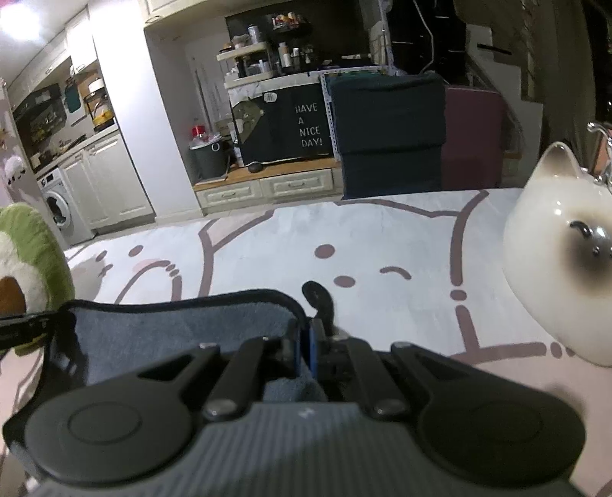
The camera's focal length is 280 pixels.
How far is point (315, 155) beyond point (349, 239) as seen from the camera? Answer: 153.5 centimetres
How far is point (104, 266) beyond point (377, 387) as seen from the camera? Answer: 26.9 centimetres
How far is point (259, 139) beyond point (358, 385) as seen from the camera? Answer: 170.1 centimetres
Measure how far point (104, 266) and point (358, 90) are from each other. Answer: 79.2 centimetres
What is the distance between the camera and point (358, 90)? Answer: 73.7 centimetres
